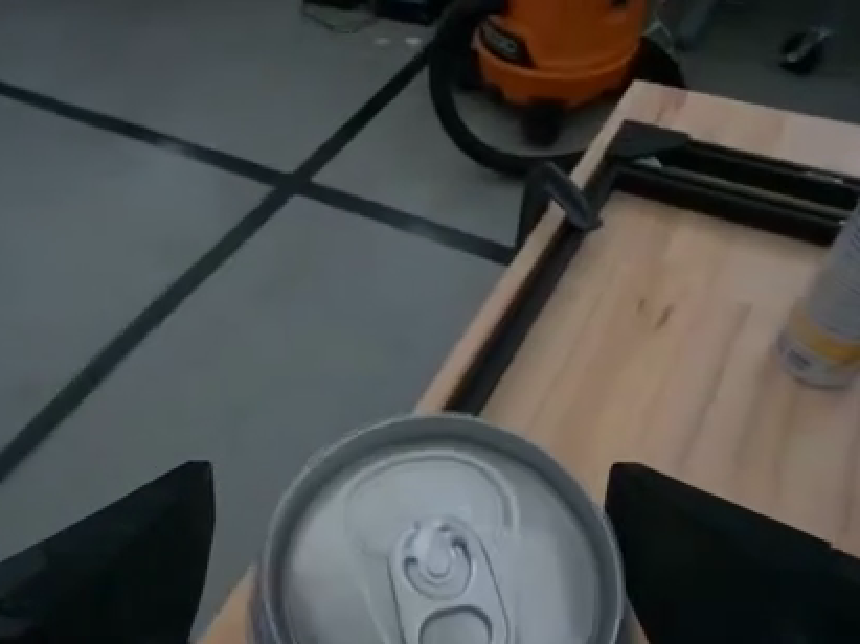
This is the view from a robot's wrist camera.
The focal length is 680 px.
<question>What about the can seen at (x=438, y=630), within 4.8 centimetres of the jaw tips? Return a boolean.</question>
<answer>True</answer>
